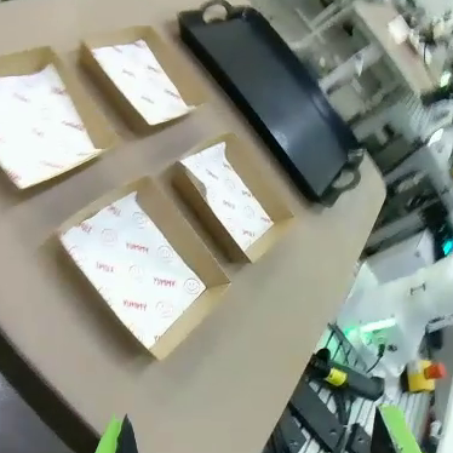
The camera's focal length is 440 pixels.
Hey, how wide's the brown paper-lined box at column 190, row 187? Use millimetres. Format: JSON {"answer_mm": 151}
